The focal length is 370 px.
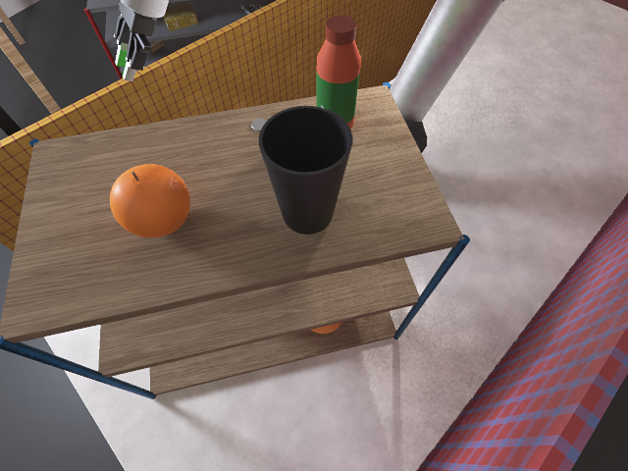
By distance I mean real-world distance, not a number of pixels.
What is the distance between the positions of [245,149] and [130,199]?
158mm

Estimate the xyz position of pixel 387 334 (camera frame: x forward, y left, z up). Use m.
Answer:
(0.706, -0.138, -0.186)

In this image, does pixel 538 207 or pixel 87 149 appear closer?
pixel 87 149

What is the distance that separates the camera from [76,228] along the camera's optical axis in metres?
0.397

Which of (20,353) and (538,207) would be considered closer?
(20,353)

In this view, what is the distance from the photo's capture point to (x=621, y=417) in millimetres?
1429

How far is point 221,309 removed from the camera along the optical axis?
1.775 feet

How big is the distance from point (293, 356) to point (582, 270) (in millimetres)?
597

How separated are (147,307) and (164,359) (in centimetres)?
18.8

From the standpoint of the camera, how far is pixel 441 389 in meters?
0.671

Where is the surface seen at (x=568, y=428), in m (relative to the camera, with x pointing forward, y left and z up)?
(0.344, -0.234, -0.177)

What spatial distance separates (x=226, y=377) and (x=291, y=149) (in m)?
0.479

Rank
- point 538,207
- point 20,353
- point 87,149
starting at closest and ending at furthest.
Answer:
point 20,353 → point 87,149 → point 538,207

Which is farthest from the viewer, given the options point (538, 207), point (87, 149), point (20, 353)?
point (538, 207)

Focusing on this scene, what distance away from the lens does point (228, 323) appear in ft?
1.742

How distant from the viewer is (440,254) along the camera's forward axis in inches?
31.75

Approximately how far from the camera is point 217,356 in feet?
2.248

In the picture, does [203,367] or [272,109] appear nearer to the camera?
[272,109]

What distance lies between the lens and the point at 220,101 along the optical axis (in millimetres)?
1155

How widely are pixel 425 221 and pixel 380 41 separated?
55.66 inches

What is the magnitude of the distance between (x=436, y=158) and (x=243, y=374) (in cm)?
67.5

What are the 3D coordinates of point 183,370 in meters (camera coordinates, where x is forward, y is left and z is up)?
(0.673, 0.235, -0.242)

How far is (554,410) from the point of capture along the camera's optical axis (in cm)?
38.7
